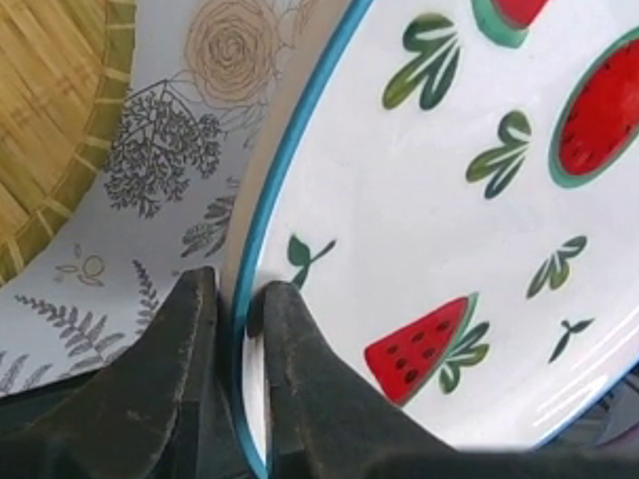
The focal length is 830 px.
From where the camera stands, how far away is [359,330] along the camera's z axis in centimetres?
18.2

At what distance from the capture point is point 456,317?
20.7 cm

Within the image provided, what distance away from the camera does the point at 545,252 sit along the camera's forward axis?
215 millimetres

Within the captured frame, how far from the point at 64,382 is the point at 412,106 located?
0.182 meters

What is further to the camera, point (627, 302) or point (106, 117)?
point (627, 302)

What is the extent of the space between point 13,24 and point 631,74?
16.1 centimetres

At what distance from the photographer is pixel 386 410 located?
0.089m

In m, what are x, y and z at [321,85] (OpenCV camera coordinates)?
(0.000, -0.023, 0.121)

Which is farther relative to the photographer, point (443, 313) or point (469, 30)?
point (443, 313)

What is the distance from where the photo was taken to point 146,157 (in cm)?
27.9

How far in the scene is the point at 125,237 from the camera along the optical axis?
0.282m

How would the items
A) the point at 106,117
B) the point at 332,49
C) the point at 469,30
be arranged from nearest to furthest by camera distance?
1. the point at 332,49
2. the point at 469,30
3. the point at 106,117

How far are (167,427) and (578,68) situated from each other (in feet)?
0.425

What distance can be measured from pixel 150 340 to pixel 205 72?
191 millimetres

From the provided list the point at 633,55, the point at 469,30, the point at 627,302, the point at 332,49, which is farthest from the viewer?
the point at 627,302

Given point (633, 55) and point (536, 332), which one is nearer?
point (633, 55)

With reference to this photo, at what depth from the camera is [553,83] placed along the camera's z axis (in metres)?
0.174

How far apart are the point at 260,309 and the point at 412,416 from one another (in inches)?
3.55

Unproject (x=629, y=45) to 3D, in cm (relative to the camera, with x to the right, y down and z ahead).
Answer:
(6.7, -4.2, 18.3)

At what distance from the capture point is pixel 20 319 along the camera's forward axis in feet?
0.866

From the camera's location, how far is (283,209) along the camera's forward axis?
14.3 centimetres

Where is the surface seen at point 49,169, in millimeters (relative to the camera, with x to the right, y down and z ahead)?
(-79, -20, 237)
